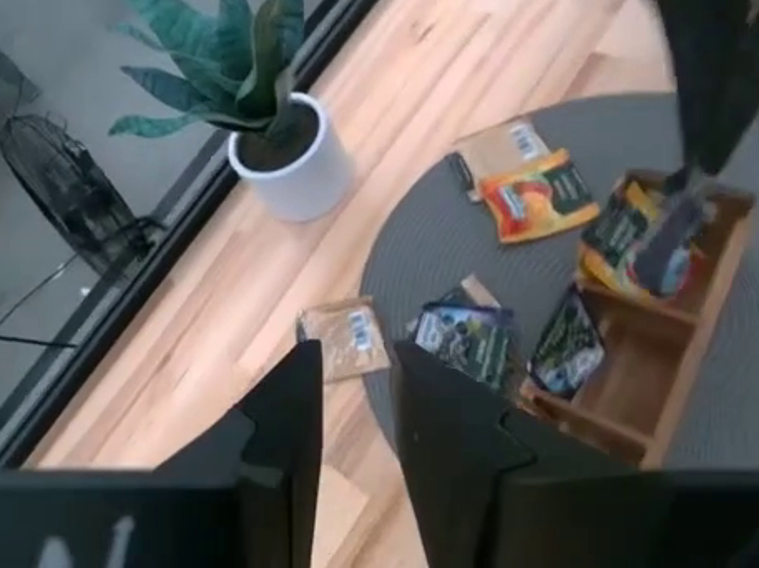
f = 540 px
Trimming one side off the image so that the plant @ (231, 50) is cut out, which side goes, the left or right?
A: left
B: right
A
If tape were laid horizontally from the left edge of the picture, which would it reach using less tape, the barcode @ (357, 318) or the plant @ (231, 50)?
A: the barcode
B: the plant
B
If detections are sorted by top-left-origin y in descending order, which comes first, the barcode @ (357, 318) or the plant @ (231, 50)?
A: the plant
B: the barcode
B
